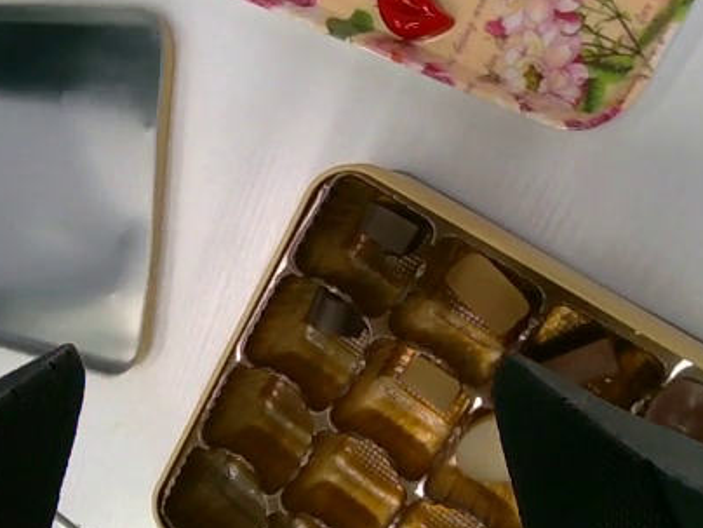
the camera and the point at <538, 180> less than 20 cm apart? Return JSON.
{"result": false}

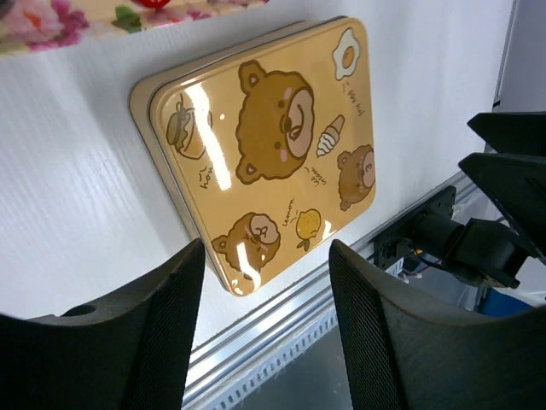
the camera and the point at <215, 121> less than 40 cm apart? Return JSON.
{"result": true}

